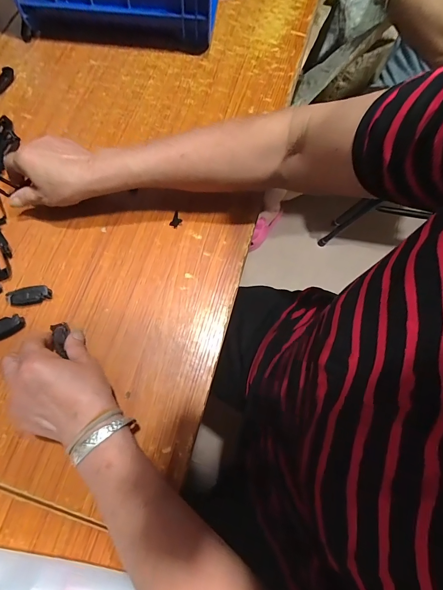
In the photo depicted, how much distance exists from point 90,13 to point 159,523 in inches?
26.29

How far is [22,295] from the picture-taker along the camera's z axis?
1.154 feet

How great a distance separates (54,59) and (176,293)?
0.45 metres

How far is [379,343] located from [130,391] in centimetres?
25.1

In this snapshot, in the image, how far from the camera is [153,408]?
1.121 ft

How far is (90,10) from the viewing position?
1.465 ft

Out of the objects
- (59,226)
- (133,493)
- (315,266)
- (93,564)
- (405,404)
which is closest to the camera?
(405,404)

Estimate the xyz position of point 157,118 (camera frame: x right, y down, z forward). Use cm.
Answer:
(-10.0, -26.8, 46.2)

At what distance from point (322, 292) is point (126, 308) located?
0.31m

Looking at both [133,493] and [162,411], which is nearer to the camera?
[133,493]

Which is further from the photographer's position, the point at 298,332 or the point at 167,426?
the point at 298,332

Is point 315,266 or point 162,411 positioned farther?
point 315,266

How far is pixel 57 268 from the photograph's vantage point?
381mm

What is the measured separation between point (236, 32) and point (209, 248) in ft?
1.29

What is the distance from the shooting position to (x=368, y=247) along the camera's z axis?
1063mm

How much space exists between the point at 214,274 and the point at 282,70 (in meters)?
0.36

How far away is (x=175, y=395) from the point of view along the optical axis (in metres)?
0.35

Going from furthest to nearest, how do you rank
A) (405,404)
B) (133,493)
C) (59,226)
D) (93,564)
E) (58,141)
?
1. (59,226)
2. (58,141)
3. (93,564)
4. (133,493)
5. (405,404)

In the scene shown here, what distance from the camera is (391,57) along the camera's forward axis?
0.68 m

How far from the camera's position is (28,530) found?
0.30 metres

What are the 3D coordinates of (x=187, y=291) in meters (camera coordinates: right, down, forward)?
(-0.044, -0.005, 0.387)

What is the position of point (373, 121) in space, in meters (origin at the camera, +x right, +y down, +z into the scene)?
(0.113, -0.132, 0.247)

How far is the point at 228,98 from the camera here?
0.48m
